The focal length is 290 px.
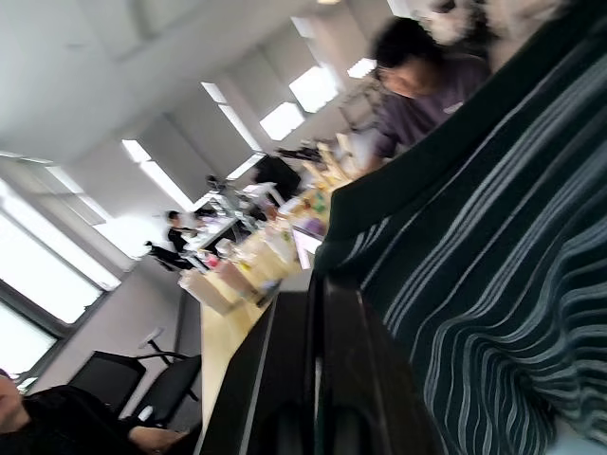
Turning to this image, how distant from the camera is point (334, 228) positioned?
3.76 inches

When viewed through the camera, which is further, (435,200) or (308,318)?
(435,200)

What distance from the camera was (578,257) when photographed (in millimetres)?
116

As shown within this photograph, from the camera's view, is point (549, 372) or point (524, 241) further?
point (549, 372)

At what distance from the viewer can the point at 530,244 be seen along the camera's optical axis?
0.370ft

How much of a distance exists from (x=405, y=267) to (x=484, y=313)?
0.169ft

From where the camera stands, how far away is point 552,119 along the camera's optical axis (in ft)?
0.313

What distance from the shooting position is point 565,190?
0.106 m

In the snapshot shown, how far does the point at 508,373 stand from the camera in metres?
0.167

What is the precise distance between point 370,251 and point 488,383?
121 millimetres

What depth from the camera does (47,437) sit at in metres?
0.746

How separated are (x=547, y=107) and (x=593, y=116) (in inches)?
0.84

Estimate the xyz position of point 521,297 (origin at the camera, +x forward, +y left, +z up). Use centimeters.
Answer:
(12.5, -9.2, -2.3)

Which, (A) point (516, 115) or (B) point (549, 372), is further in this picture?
(B) point (549, 372)

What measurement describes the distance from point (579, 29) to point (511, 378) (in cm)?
17.1

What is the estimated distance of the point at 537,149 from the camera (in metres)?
0.099

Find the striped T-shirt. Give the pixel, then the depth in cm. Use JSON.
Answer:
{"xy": [493, 246], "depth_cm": 11.1}

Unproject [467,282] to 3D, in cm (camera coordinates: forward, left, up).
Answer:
(11.5, -6.3, -1.5)
